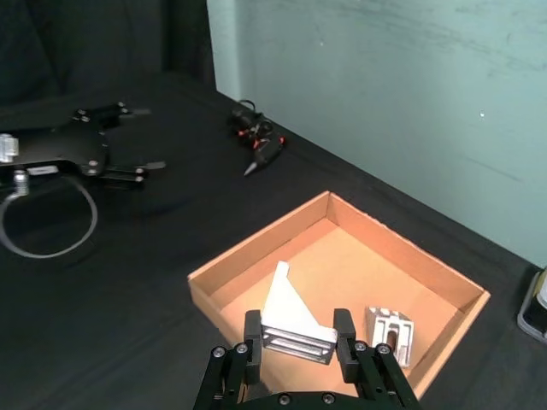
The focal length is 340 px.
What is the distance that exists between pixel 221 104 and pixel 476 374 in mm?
589

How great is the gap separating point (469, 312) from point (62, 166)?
0.40 metres

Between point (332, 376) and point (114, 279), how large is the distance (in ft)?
0.77

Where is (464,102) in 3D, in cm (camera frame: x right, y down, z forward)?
(35.6, -19.3, 62.0)

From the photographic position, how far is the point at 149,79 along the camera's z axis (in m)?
0.76

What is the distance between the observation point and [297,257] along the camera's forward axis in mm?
381

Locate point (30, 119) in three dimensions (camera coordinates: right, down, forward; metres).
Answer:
(-0.446, -0.160, 0.613)

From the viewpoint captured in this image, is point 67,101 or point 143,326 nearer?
point 143,326

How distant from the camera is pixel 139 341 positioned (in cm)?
30.2

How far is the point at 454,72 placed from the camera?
611 millimetres

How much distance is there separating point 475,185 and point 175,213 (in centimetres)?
58.4

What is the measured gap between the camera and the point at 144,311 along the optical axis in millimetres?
324

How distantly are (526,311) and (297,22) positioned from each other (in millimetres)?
780

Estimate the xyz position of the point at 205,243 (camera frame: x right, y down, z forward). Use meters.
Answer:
(-0.079, 0.044, 0.395)

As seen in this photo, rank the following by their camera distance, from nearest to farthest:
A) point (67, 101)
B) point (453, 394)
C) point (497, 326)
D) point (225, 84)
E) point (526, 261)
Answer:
point (453, 394) < point (497, 326) < point (526, 261) < point (67, 101) < point (225, 84)

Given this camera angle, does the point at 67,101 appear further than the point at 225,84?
No

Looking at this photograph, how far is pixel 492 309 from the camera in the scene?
34.5 centimetres

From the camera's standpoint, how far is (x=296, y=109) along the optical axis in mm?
968

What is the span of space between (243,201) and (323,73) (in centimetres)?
52.9

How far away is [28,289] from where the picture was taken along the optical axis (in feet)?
1.10

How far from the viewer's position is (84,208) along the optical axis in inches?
16.75

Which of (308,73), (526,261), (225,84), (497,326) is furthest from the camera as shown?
(225,84)
